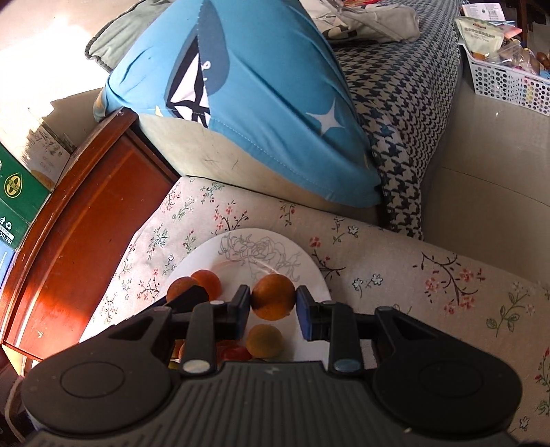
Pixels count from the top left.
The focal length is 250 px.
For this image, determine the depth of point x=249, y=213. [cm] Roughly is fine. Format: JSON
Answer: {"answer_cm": 27}
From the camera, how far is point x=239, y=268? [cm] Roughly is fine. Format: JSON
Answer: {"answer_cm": 24}
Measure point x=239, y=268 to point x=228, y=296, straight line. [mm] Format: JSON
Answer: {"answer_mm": 29}
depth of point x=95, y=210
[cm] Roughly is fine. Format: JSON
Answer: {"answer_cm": 32}
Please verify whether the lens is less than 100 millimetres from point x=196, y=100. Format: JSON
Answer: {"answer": false}
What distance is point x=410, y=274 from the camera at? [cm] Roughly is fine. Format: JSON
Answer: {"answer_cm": 17}
